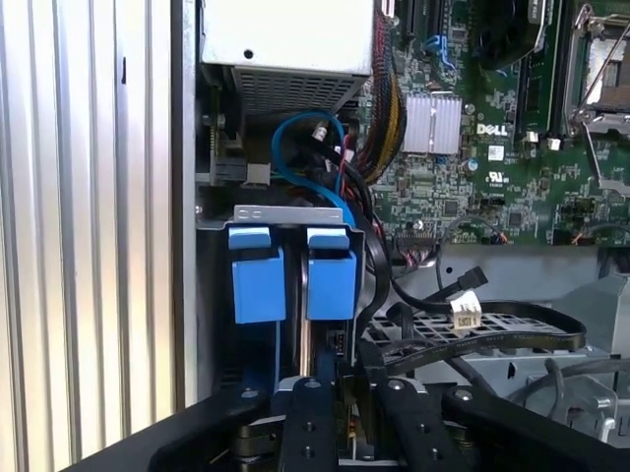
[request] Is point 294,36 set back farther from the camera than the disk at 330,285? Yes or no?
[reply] No
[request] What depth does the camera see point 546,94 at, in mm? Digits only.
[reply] 279
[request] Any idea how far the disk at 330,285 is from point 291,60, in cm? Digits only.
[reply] 8.8
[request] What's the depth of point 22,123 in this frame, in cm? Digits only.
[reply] 27.7
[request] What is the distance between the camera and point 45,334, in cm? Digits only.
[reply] 29.7
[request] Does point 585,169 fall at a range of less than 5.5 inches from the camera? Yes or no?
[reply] No
